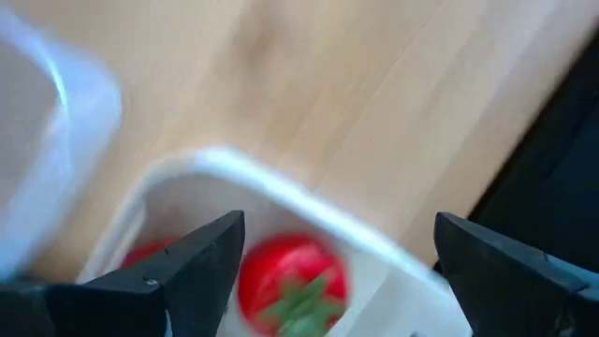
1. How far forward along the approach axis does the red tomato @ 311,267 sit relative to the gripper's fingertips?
67 millimetres
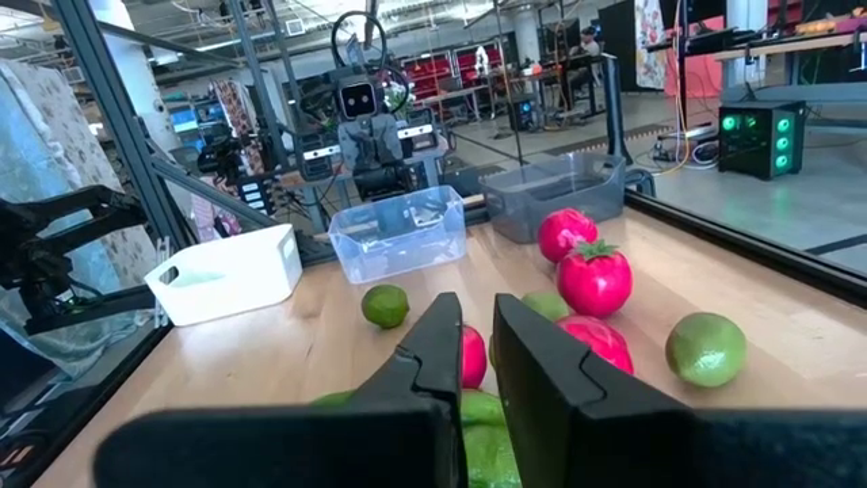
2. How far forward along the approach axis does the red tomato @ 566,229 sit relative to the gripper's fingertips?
393 millimetres
